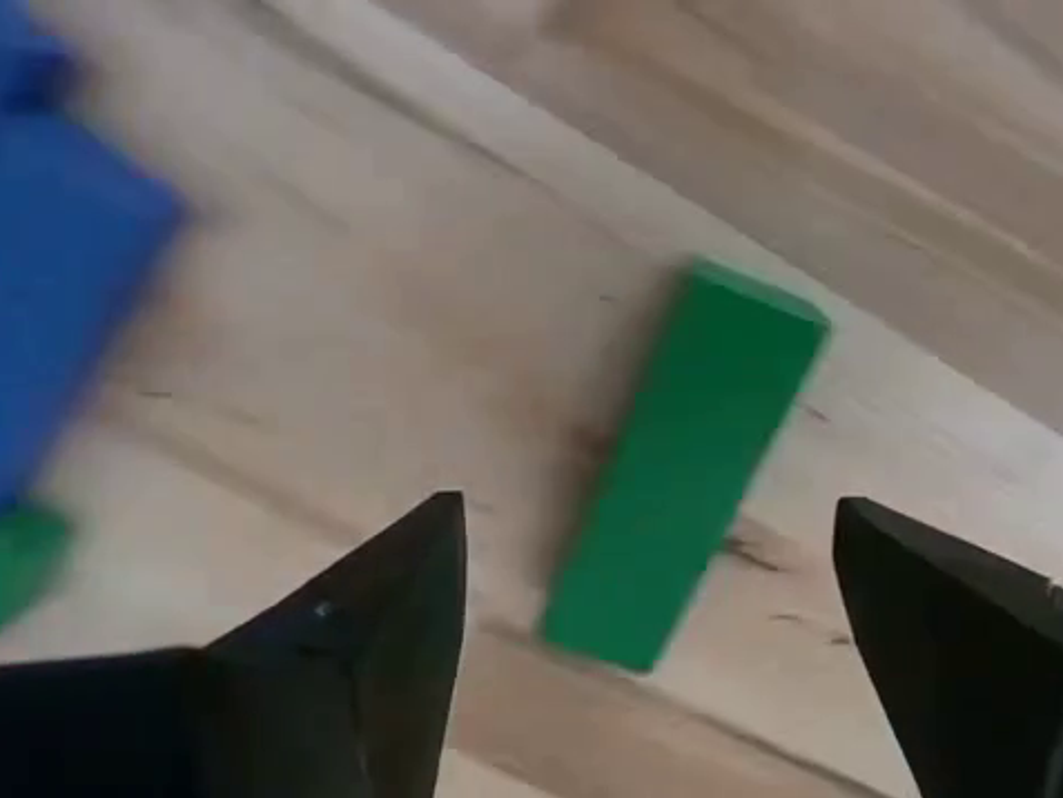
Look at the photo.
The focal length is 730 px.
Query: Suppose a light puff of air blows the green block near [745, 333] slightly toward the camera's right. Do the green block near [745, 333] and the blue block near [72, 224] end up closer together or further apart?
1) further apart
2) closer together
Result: 1)
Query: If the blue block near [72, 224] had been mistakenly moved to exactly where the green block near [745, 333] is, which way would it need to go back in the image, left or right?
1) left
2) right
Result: 1)
